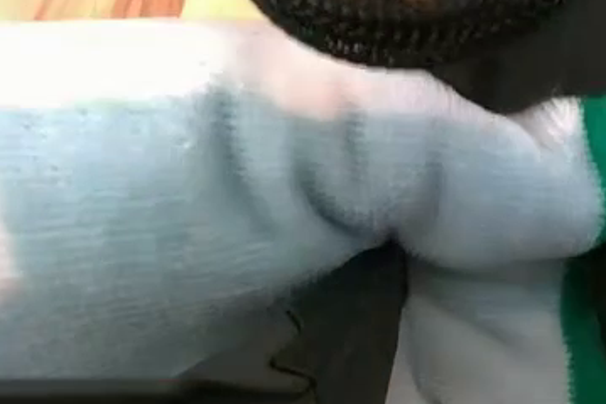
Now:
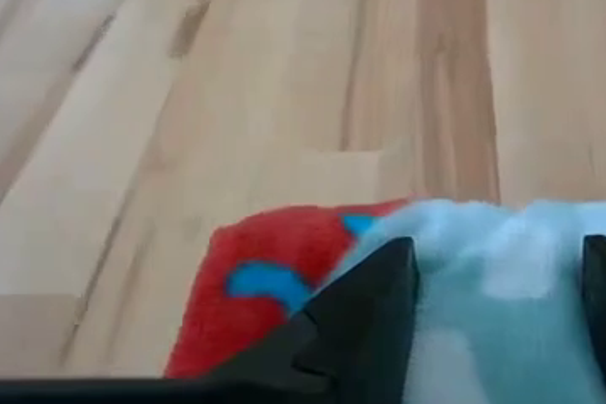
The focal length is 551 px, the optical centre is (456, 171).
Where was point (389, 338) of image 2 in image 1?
on the gripper
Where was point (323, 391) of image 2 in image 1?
on the gripper
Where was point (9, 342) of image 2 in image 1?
out of view
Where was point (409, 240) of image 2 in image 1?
on the gripper
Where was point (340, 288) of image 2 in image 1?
on the gripper
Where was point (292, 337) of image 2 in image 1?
on the gripper
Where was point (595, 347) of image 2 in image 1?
on the gripper
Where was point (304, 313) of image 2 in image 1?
on the gripper
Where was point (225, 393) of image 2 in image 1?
on the gripper
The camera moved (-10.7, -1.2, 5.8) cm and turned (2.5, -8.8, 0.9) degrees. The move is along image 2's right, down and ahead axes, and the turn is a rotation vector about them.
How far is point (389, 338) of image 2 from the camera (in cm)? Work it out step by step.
Match in image 1: it moves with the camera, so can't triangulate
Depth ≈ 7.9 cm
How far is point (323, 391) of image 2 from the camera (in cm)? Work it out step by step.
Match in image 1: it moves with the camera, so can't triangulate
Depth ≈ 5.3 cm
